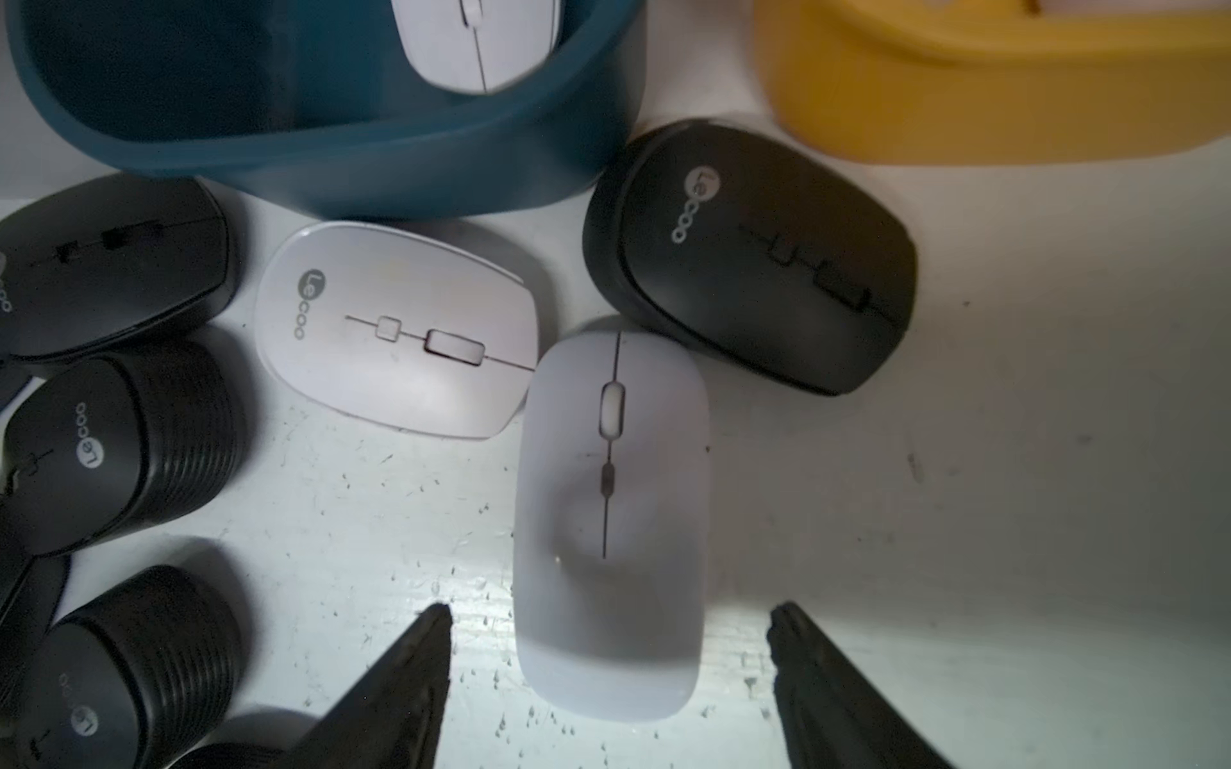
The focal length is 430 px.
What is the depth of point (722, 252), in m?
0.114
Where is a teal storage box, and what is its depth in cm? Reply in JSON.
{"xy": [276, 97], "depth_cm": 16.1}
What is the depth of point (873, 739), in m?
0.060
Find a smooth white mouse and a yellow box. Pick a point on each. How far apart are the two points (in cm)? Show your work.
Smooth white mouse: pixel (613, 473), depth ≈ 12.1 cm
Yellow box: pixel (895, 81), depth ≈ 9.3 cm
Difference across the image ≈ 10.4 cm
Depth difference = 12.1 − 9.3 = 2.8 cm
Straight-line distance = √(difference across the image² + depth difference²) = √(10.4² + 2.8²) = 10.8 cm
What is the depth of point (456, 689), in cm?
14.9
